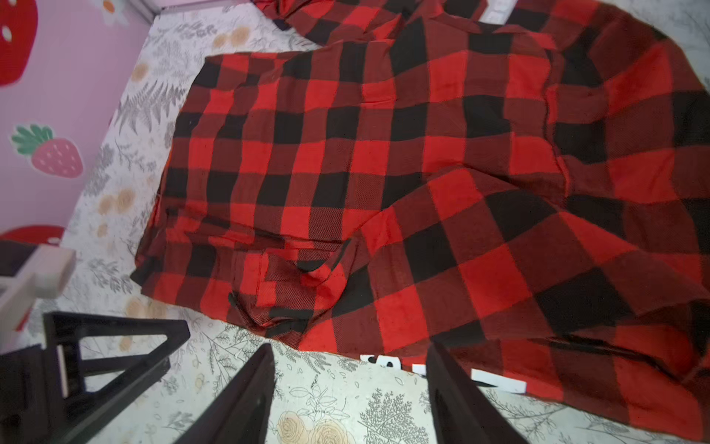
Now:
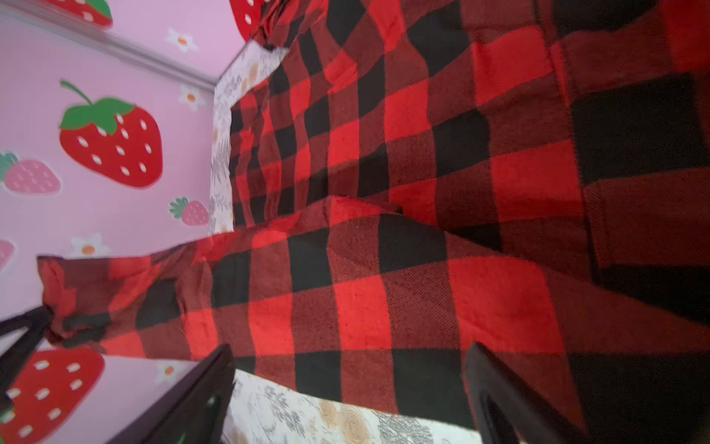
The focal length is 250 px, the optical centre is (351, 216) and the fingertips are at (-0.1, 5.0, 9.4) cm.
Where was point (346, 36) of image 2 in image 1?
[401, 70]
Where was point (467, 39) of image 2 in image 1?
[508, 127]
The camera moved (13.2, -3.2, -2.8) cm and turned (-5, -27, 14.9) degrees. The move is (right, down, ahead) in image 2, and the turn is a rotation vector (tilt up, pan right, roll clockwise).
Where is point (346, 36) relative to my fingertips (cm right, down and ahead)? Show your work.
Match in image 1: (401, 70)
Lens distortion: small
With the camera's turn undone = (401, 70) rotated by (5, 27, -14.9) degrees = (496, -24)
Shift in x = 496 − 346 = 150 px
Pixels from centre = 496 − 351 = 145 px
Depth = (focal length × move right − pixels from centre × move ahead) / shift = (250 × 13.2 − 145 × (-2.8)) / 150 = (3300 − (-406)) / 150 = 3706 / 150 = 24.7 cm
Right of the camera ≈ -0.4 cm
Down from the camera ≈ -16.7 cm
Offset = (right, down, depth) − fingertips = (-0.4, -16.7, 24.7) − (-0.1, 5.0, 9.4) = (-0.3, -21.7, 15.3) cm
Is that point where the fingertips would close? no
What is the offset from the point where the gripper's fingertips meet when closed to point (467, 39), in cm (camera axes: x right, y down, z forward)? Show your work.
Match in image 1: (508, 127)
Lens distortion: small
With the camera's turn undone = (508, 127) rotated by (5, 27, -14.9) degrees = (724, -50)
Shift in x = 724 − 467 = 257 px
Pixels from centre = 724 − 351 = 373 px
Depth = (focal length × move right − pixels from centre × move ahead) / shift = (250 × 13.2 − 373 × (-2.8)) / 257 = (3300 − (-1044.4)) / 257 = 4344.4 / 257 = 16.9 cm
Right of the camera ≈ 7.9 cm
Down from the camera ≈ -11.2 cm
Offset = (right, down, depth) − fingertips = (7.9, -11.2, 16.9) − (-0.1, 5.0, 9.4) = (8.0, -16.2, 7.5) cm
Is that point where the fingertips would close? no
